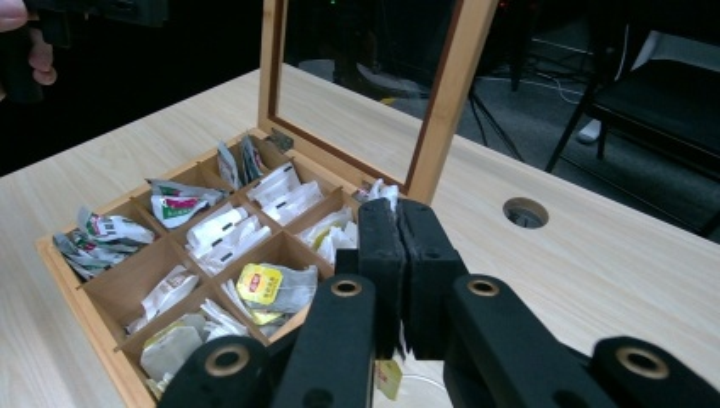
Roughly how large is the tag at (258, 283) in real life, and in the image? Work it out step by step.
Physical size ~ 3.1 cm
Endpoints: (240, 279), (278, 289)
Apparent size = sqrt((278 - 240)**2 + (289 - 279)**2) = 39 px
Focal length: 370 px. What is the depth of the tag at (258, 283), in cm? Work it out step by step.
Depth = focal length * physical size / apparent size = 370 * 3.1 / 39 = 29.4 cm
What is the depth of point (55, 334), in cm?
32.8
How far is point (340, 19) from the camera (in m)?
0.344
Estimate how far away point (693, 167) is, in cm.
141.7
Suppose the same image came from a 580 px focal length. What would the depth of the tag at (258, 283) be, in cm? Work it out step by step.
Depth = focal length * physical size / apparent size = 580 * 3.1 / 39 = 46.1 cm
